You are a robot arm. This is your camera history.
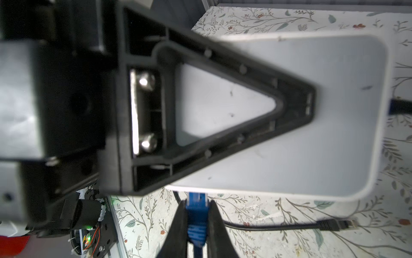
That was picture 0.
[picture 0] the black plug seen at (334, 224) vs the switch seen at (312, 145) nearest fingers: the switch
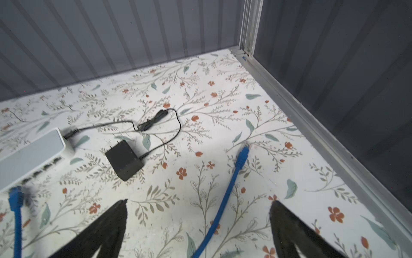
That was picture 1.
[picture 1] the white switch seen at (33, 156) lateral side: left
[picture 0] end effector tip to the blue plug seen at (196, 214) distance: 2.0 cm
